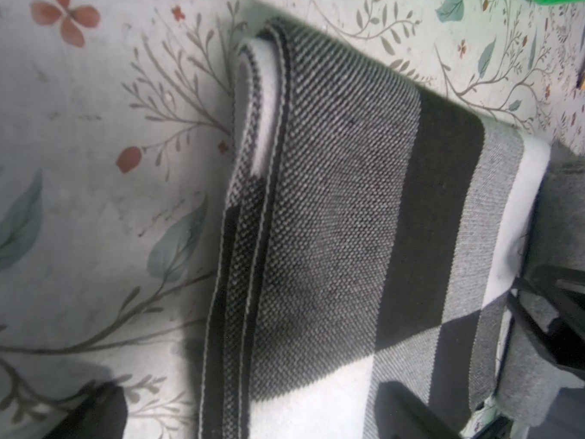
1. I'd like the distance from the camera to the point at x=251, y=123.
8.4 centimeters
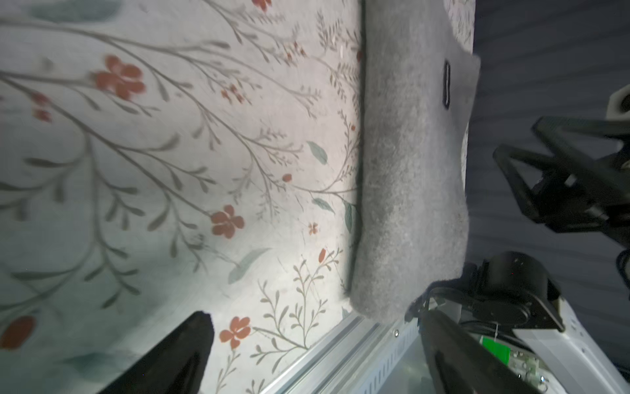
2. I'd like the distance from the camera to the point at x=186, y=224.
10.9 centimeters
